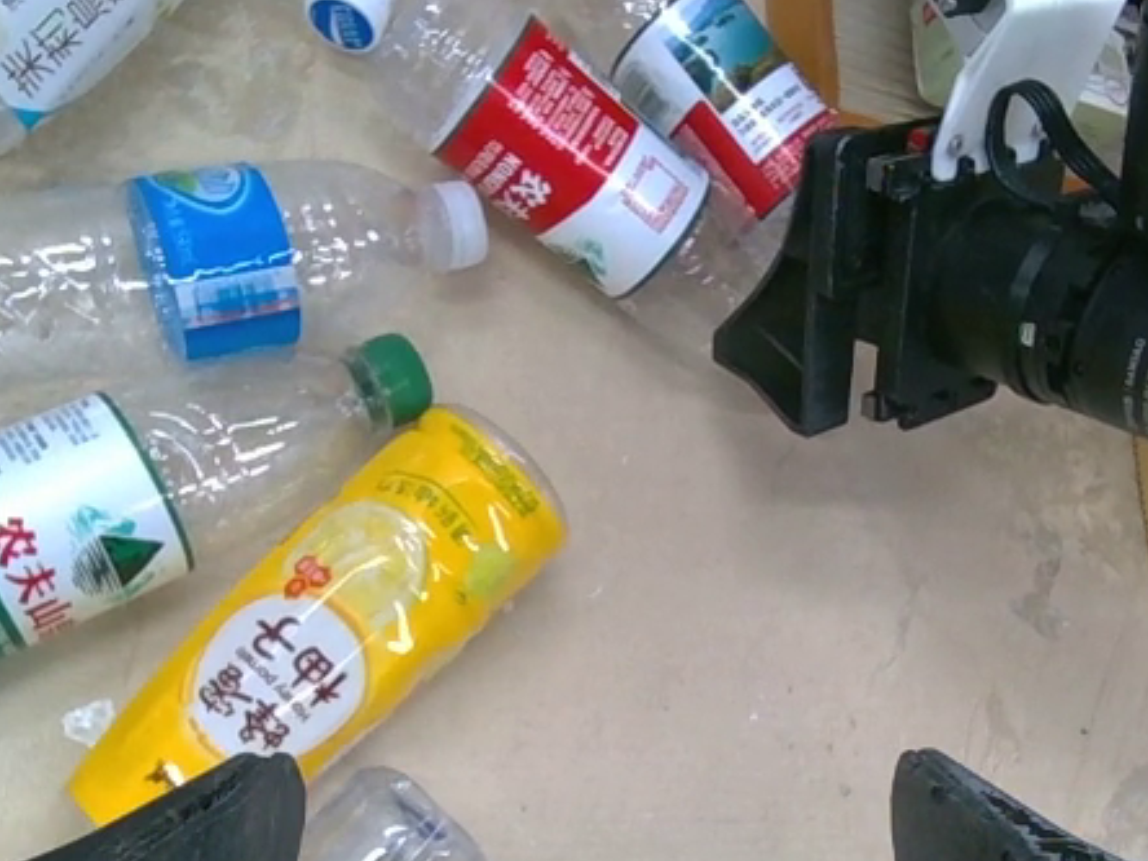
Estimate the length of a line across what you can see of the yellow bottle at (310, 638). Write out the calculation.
True span ≈ 6.1 cm
Endpoints: (249, 574), (384, 717)
Span in pixels = sqrt((384 - 249)^2 + (717 - 574)^2) = 197 px
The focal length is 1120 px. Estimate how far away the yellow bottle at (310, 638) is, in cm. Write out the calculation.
Distance from the camera = focal length * true span / span in pixels = 1120 * 6.1 / 197 = 34.7 cm
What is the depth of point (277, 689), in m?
0.336
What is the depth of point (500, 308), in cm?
45.7
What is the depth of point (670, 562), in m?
0.468
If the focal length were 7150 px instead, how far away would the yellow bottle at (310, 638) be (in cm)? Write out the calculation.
Distance from the camera = focal length * true span / span in pixels = 7150 * 6.1 / 197 = 221.4 cm
